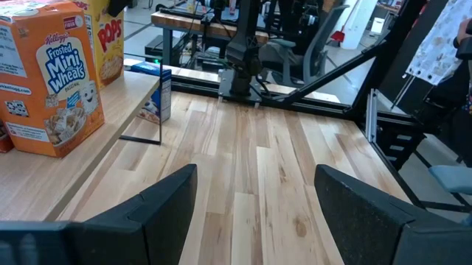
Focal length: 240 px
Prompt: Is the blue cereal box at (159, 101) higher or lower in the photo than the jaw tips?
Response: higher

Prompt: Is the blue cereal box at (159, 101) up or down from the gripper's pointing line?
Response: down

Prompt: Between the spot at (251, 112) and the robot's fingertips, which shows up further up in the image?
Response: the spot at (251, 112)

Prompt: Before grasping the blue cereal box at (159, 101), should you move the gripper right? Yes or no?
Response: no

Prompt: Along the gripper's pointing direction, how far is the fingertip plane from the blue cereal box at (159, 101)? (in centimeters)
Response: approx. 40.3 cm

